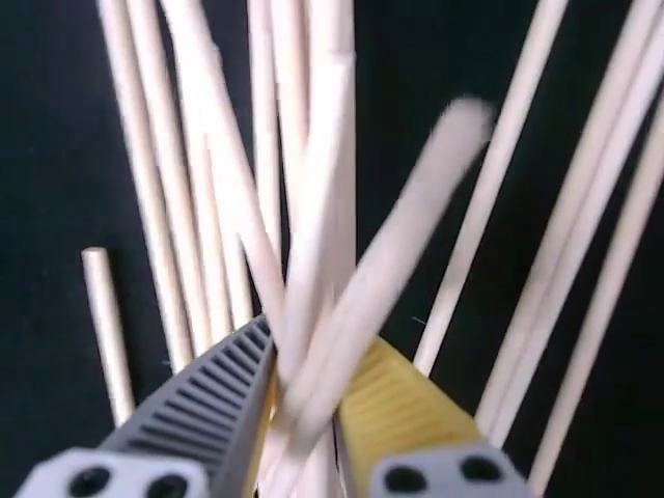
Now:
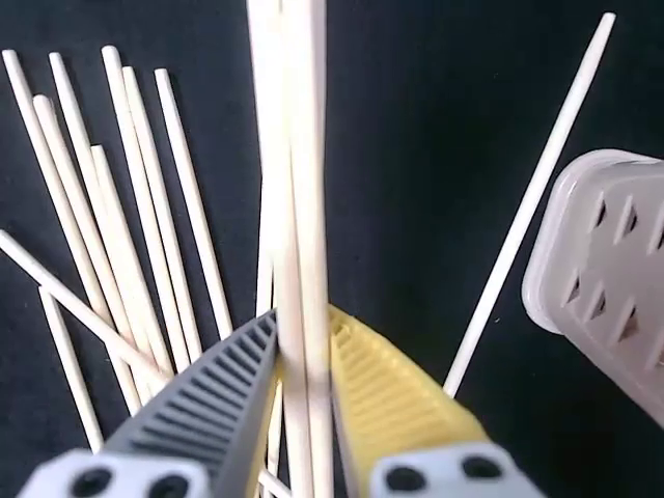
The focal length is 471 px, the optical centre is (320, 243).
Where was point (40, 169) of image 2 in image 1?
[112, 77]
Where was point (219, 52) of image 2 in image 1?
out of view
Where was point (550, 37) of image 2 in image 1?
out of view
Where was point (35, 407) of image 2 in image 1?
[52, 414]
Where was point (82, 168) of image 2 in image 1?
[183, 88]
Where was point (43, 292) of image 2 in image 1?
[87, 264]
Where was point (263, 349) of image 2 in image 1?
on the gripper
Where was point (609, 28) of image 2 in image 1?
out of view
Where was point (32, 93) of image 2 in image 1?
out of view
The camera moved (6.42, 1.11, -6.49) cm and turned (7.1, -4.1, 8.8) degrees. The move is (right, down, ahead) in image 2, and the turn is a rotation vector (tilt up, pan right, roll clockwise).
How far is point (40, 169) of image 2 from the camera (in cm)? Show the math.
Same point in image 1: (112, 77)
Lens distortion: small
Without the rotation = (112, 77) rotated by (-7.1, 4.1, -8.8) degrees = (140, 173)
Parallax in x = 140 - 40 = 100 px
Pixels from centre = 140 - 320 = -180 px
Depth = (focal length * move right - pixels from centre * move ahead) / parallax = (471 * 6.42 - (-180) * (-6.49)) / 100 = (3023.82 - 1168.2) / 100 = 1855.62 / 100 = 18.6 cm
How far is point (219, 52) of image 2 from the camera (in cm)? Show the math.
Same point in image 1: out of view, so can't triangulate
Estimated depth: about 17.4 cm
